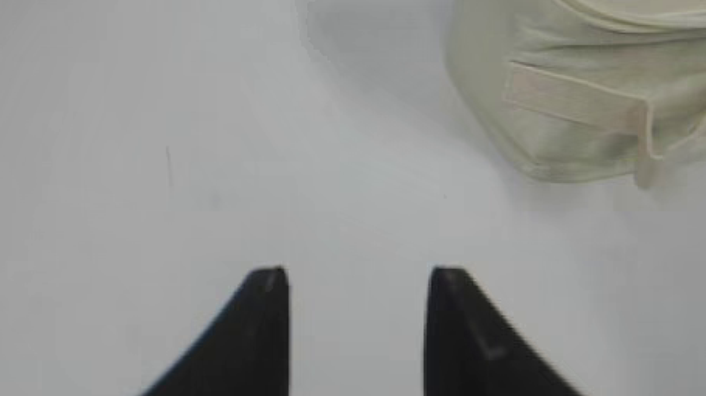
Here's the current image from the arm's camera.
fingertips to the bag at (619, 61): 32.8 cm
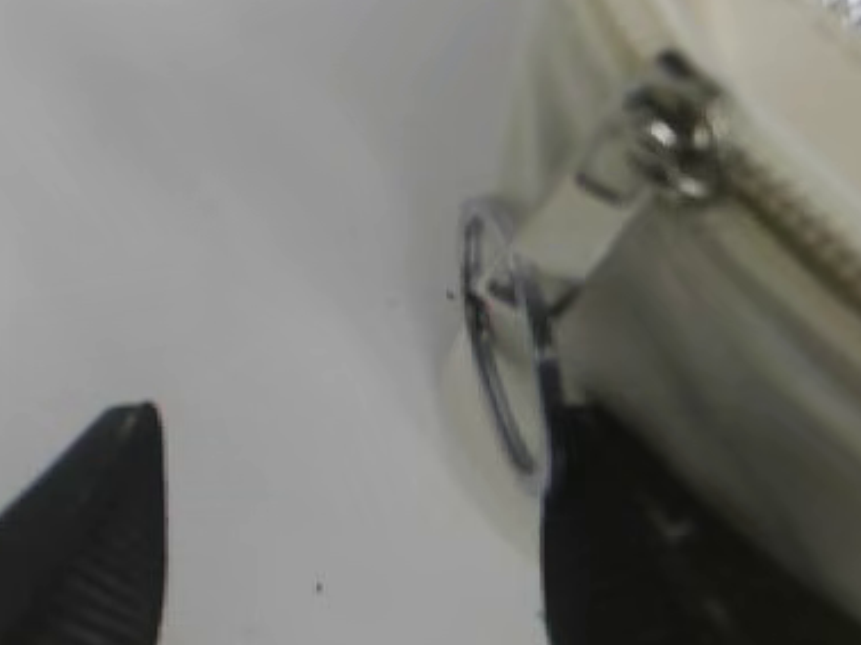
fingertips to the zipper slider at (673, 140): 5.9 cm
